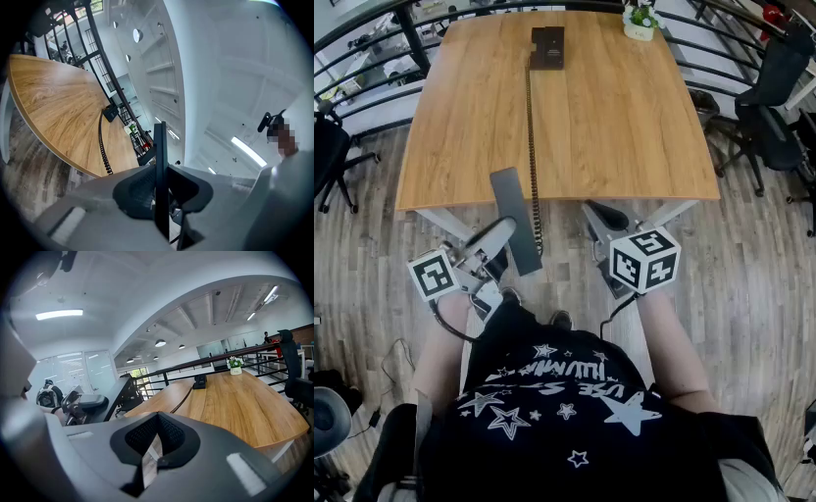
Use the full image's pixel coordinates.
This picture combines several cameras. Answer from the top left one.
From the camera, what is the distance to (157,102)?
5.257 m

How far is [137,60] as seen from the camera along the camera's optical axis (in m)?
3.783

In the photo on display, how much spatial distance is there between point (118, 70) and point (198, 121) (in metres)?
5.367

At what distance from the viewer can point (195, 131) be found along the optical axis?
2.666 metres

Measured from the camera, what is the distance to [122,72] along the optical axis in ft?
13.010

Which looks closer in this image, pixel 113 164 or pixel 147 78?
pixel 113 164

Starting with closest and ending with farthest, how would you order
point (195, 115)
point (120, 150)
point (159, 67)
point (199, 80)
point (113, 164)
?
point (113, 164), point (120, 150), point (199, 80), point (195, 115), point (159, 67)

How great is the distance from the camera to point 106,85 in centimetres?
374.5

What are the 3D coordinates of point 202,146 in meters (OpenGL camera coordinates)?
(2.503, -1.157, -3.797)

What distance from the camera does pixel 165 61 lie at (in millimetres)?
2787

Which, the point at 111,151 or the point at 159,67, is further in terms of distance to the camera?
the point at 159,67

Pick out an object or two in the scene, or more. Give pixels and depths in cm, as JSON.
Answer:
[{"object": "handset", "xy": [160, 166], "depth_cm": 9.8}]

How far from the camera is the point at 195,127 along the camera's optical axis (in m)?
2.521

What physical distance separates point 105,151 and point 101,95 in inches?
26.88

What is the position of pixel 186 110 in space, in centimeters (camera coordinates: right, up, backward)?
(73.5, 41.9, -183.8)

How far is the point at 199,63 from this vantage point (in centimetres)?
125.5

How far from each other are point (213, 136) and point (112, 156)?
3.695 m

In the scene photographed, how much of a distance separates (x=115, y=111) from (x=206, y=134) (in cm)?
375.2
